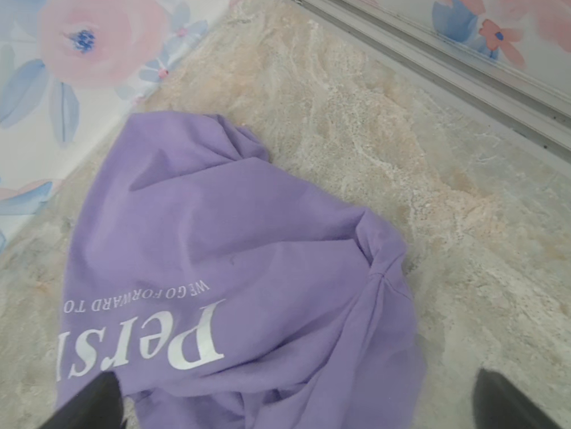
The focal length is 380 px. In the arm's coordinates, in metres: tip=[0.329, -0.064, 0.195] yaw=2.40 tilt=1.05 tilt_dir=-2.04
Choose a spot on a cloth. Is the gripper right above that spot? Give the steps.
Cloth: at (238, 296)
Where the gripper would land: (415, 400)
Gap right in the picture ≈ -0.104 m
Gap up in the picture ≈ 0.060 m
Picture right, in the arm's axes = (cos(yaw), sin(yaw)) = (cos(2.40), sin(2.40)) = (-0.737, 0.675)
Picture up, in the arm's axes = (-sin(yaw), cos(yaw)) = (-0.675, -0.737)
Move = gap right × picture right + gap up × picture up = -0.104 × (-0.737, 0.675) + 0.060 × (-0.675, -0.737) = (0.036, -0.114) m
Target = tip + move = (0.329, -0.064) + (0.036, -0.114) = (0.365, -0.178) m
Distance to move = √(0.036² + (-0.114)²) = 0.120 m
Lined up (within 0.02 m)? 0.120 ≥ 0.02, so no
